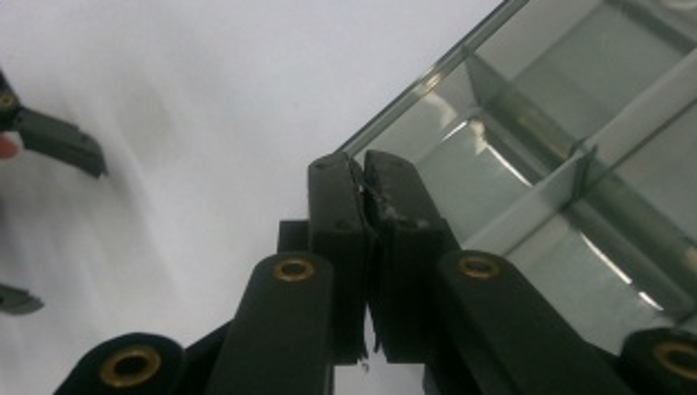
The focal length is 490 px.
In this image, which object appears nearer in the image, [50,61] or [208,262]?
[208,262]

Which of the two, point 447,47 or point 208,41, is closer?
point 447,47

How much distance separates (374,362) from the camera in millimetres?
172

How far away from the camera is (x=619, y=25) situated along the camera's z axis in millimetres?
175

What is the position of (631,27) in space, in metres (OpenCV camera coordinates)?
(0.097, -0.059, 0.173)

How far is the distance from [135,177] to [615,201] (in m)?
0.21

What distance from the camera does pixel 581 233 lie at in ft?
0.53

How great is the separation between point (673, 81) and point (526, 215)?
5.0 centimetres

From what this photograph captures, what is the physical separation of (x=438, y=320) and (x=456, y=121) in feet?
0.40

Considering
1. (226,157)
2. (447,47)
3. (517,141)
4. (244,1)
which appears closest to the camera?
(517,141)

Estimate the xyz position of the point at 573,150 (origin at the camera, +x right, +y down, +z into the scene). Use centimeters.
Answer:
(5.9, -1.2, 13.2)

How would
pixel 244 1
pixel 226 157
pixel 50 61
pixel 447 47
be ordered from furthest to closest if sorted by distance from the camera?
1. pixel 50 61
2. pixel 244 1
3. pixel 226 157
4. pixel 447 47

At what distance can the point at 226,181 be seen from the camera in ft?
0.72

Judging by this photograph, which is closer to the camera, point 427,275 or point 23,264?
point 427,275

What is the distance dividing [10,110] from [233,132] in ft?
0.30

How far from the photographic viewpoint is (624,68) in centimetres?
17.1

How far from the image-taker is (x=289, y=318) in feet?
0.20

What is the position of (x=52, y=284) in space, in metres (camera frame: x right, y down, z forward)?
(-0.155, 0.046, 0.244)

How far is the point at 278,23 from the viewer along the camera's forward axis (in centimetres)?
23.6

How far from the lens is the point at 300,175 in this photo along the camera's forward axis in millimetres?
206

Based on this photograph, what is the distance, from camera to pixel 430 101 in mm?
162

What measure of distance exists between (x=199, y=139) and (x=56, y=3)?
7.13 inches

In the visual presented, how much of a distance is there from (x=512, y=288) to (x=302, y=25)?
19.1 centimetres
